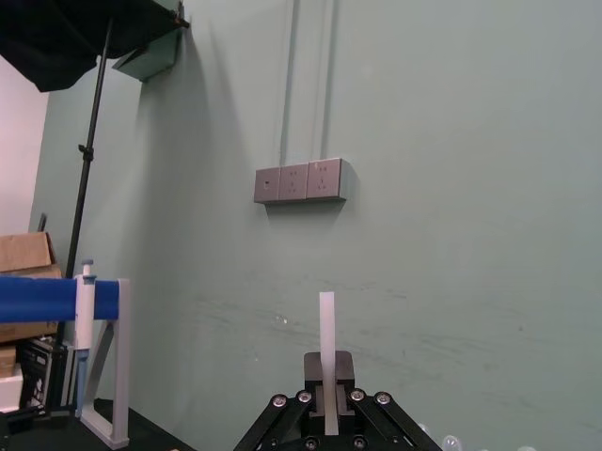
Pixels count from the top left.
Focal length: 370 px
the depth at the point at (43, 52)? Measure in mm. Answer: Approximately 1147 millimeters
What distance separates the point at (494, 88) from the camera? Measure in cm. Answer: Approximately 66.0 centimeters
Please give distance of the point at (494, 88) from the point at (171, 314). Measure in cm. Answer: Approximately 108.0 centimeters
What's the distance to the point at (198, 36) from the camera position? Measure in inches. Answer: Approximately 51.4 inches
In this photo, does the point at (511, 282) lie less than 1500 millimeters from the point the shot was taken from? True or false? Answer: True
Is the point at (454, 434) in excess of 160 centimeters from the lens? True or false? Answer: False
